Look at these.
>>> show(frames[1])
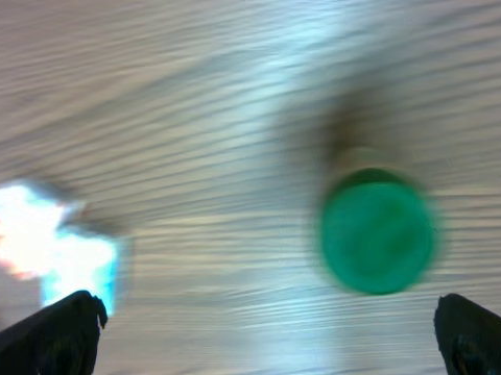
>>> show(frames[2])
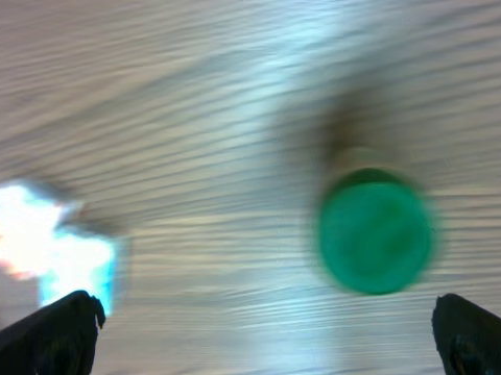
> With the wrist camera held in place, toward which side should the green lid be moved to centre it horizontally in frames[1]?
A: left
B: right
A
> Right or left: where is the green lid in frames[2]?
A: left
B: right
B
